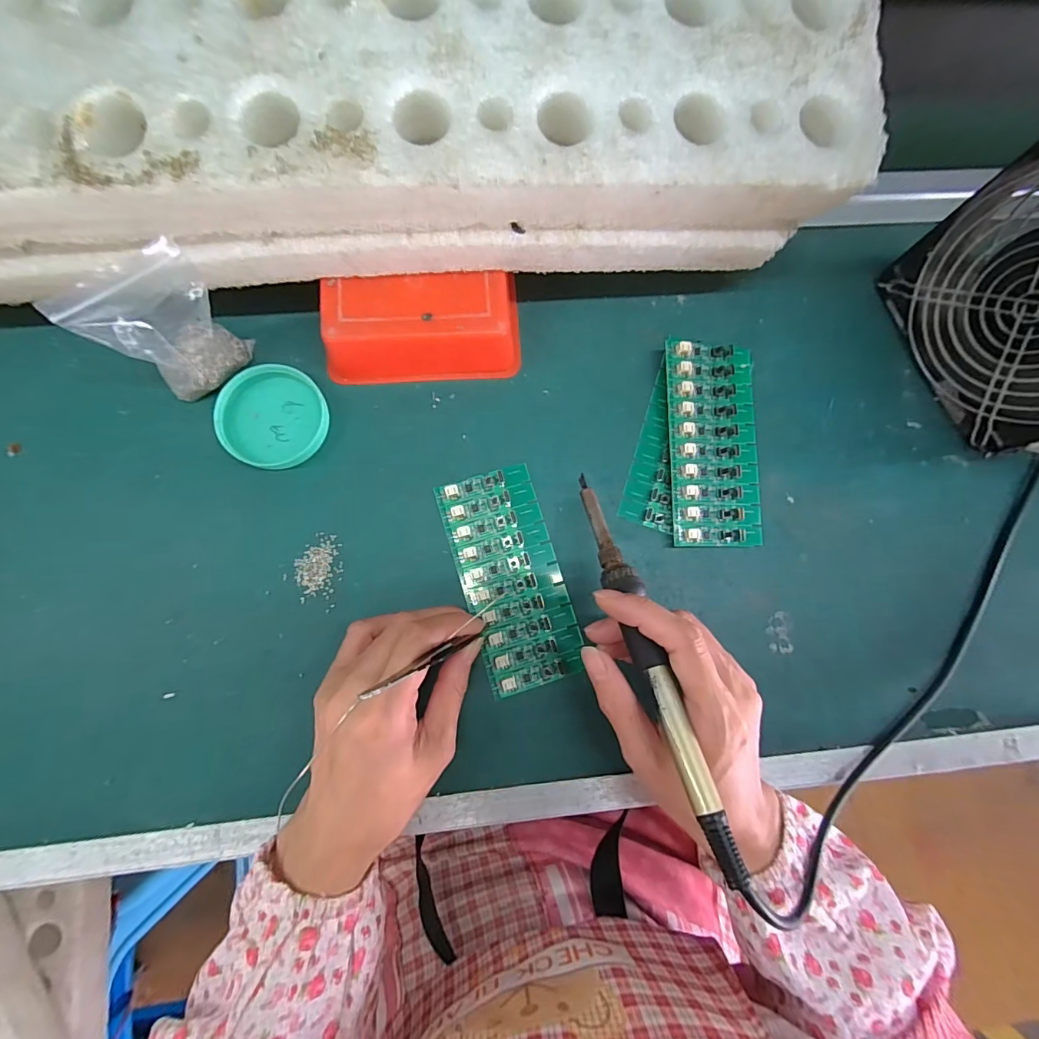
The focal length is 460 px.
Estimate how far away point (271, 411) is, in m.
0.294
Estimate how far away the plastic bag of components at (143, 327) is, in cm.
26.5
